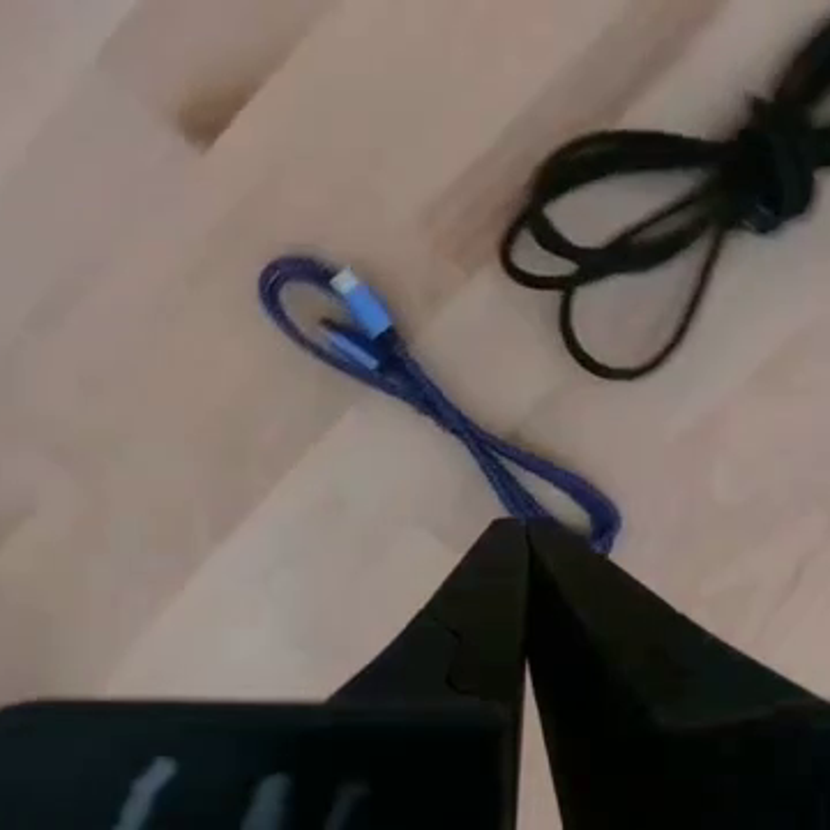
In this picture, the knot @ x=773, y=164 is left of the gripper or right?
right
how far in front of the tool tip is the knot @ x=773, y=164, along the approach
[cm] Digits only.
14.4
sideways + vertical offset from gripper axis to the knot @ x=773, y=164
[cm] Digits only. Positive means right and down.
(8.9, -4.9)
